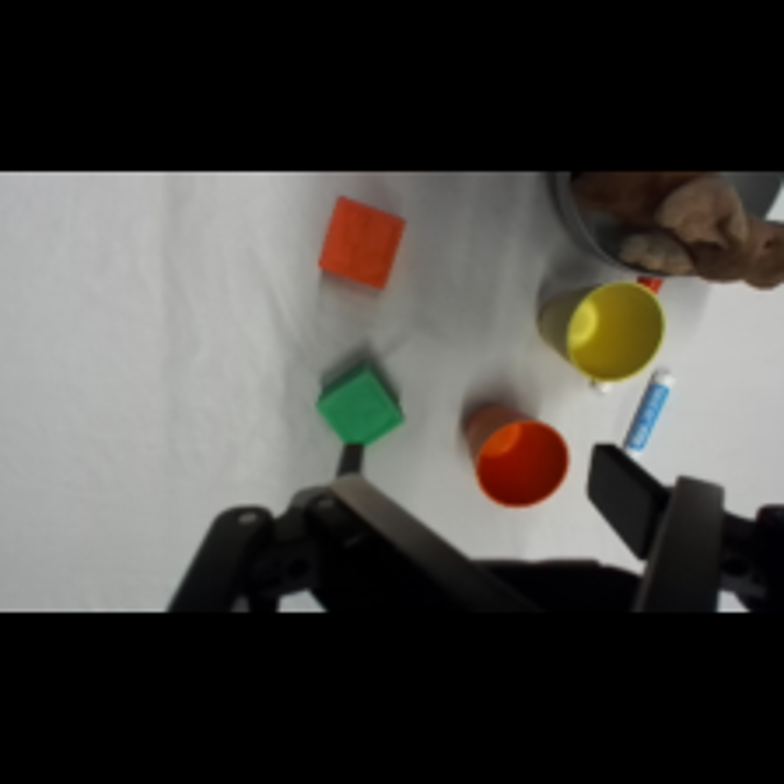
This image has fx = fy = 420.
Q: Depth to the red cube at <362, 243>, please. In inches, please.
A: about 13.1 inches
Q: Depth to the green cube at <358, 404>, please. In inches, please.
A: about 14.4 inches
Q: Depth to the metal bowl, please. In inches, please.
A: about 13.6 inches
Q: Depth to the orange-red cup at <519, 460>, please. In inches, please.
A: about 16.5 inches
Q: Depth to the yellow cup at <610, 330>, please. In inches, please.
A: about 15.6 inches
Q: Quick check: width of the red cube at <362, 243>, in inches?
A: about 2.1 inches
Q: What's the actual width across the green cube at <358, 404>, in inches?
A: about 2.5 inches
Q: If you stretched a string from the green cube at <358, 404> straight to the yellow cup at <610, 330>, how long would it be, in inches?
A: about 9.6 inches
